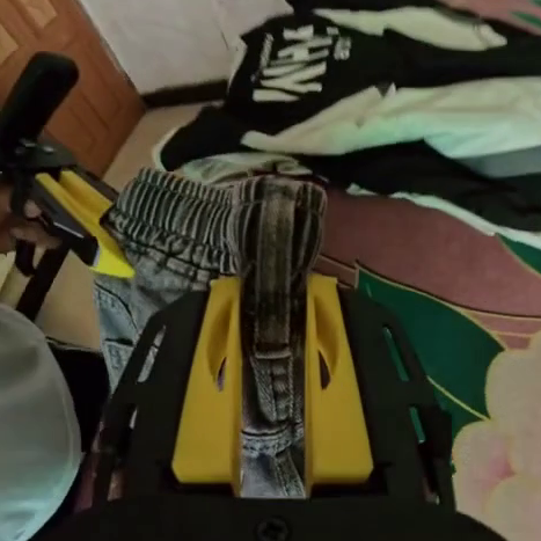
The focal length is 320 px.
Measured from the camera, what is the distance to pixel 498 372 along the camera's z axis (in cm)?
27.4

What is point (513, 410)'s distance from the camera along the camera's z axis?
0.25 m

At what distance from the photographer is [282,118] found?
419 millimetres

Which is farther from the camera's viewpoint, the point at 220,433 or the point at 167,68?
the point at 167,68

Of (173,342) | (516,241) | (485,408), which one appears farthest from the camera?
(516,241)

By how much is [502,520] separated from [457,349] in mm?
186

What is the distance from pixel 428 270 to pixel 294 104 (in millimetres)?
286

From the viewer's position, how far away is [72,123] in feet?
4.93

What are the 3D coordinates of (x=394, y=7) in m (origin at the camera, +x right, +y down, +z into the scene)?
(0.260, -0.554, 0.528)

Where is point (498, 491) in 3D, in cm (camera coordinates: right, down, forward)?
(22.2, 21.1, 22.2)

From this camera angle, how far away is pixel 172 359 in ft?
0.27

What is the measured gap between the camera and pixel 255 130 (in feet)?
1.38

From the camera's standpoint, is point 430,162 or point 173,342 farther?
point 430,162

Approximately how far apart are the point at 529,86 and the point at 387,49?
242mm

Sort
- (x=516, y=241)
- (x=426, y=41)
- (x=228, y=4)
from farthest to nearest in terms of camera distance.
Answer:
(x=228, y=4)
(x=426, y=41)
(x=516, y=241)

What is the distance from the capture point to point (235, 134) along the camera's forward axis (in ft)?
1.42

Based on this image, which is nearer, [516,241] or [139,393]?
[139,393]

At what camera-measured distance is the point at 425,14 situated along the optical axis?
510mm

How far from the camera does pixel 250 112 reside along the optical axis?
0.45 metres

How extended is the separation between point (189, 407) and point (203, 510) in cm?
2.7

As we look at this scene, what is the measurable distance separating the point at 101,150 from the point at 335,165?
1871 millimetres

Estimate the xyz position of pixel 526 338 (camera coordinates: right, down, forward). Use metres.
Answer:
(0.275, 0.071, 0.280)

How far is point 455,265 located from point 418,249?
0.154 ft
